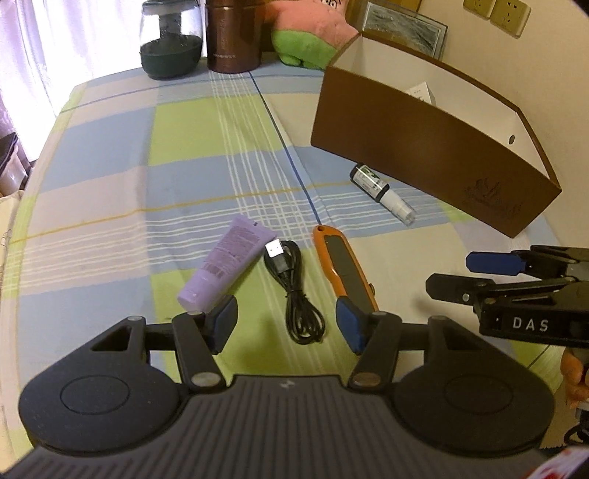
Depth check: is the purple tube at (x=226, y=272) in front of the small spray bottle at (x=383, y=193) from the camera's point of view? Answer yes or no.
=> Yes.
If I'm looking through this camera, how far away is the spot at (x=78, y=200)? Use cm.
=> Approximately 25.9 cm.
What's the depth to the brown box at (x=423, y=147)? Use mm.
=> Approximately 281 mm.
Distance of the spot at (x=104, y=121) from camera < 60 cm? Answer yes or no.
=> Yes.
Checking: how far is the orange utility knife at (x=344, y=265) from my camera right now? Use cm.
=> Approximately 24.4 cm.
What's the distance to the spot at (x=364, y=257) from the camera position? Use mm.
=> Approximately 269 mm.
